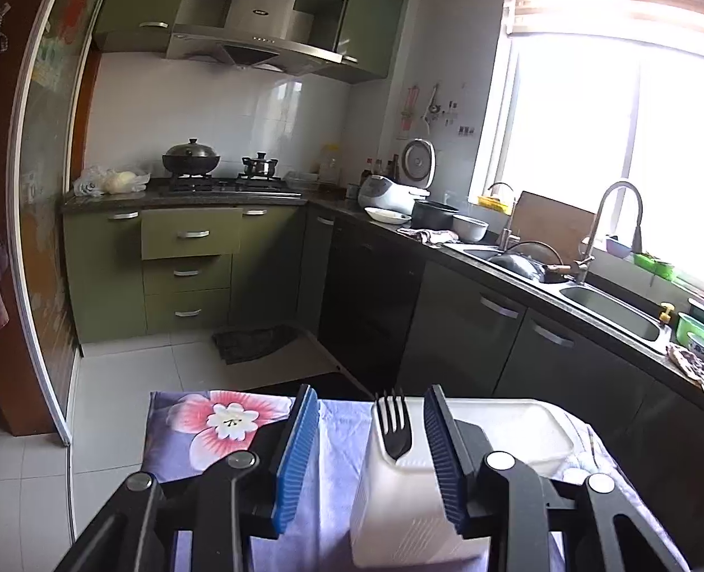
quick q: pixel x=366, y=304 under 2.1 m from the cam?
Yes.
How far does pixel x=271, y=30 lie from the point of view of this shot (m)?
1.48
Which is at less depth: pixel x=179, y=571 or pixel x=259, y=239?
pixel x=179, y=571
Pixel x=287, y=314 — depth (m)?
1.98
